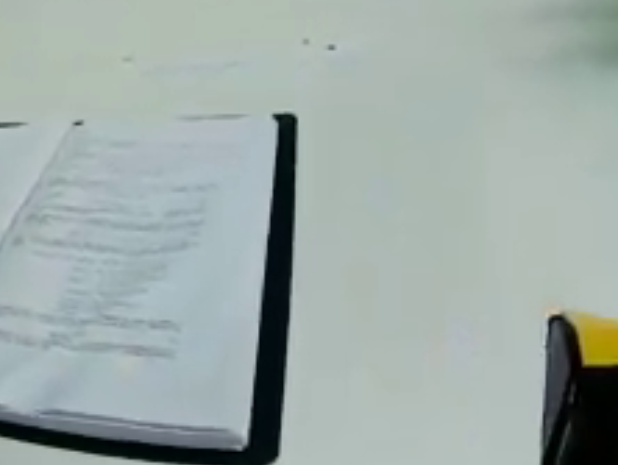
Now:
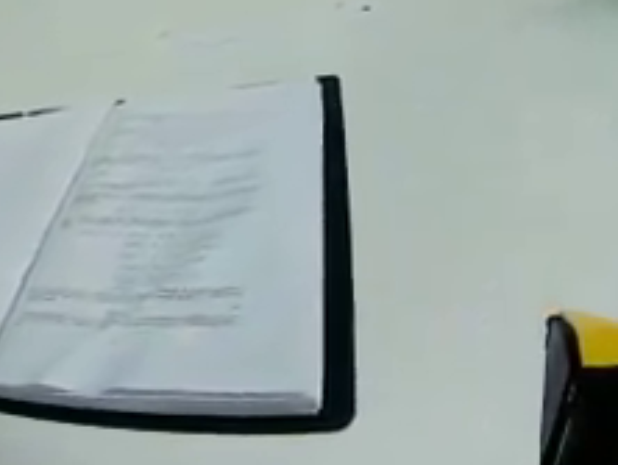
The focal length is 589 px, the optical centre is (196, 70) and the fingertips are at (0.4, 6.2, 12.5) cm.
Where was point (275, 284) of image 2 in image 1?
[214, 320]
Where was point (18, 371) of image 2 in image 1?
out of view
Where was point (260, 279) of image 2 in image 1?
[199, 315]
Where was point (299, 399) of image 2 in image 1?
[226, 435]
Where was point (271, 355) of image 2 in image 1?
[203, 389]
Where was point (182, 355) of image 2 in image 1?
[118, 382]
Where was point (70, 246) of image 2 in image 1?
[20, 265]
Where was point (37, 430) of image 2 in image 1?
out of view
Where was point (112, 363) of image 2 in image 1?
[51, 384]
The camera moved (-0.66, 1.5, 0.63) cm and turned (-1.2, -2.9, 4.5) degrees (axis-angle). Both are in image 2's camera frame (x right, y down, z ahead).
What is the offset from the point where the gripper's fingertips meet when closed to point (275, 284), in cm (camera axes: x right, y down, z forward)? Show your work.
In image 1: (214, 320)
Lens distortion: too large to triangulate
Depth by eye ≈ 29.9 cm
Right of the camera ≈ 4.3 cm
Down from the camera ≈ 11.5 cm
From the fingertips = (right, down, depth) − fingertips = (4.3, 11.5, 29.9) − (0.4, 6.2, 12.5) = (3.9, 5.3, 17.4) cm
Is that point where the fingertips would close? no
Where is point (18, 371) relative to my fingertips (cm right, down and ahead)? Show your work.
In image 1: out of view, so can't triangulate
Depth by eye ≈ 27.8 cm
Right of the camera ≈ -9.6 cm
Down from the camera ≈ 16.3 cm
From the fingertips = (right, down, depth) − fingertips = (-9.6, 16.3, 27.8) − (0.4, 6.2, 12.5) = (-10.0, 10.1, 15.3) cm
Is that point where the fingertips would close? no
